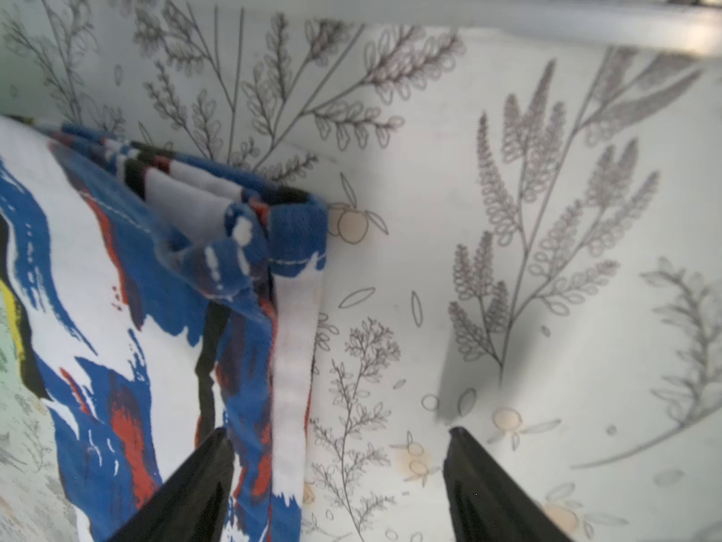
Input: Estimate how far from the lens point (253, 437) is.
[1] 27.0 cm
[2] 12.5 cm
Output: [2] 12.5 cm
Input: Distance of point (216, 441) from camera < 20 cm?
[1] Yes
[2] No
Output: [1] Yes
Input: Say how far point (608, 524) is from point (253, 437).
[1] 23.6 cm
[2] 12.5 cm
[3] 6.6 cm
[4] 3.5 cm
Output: [2] 12.5 cm
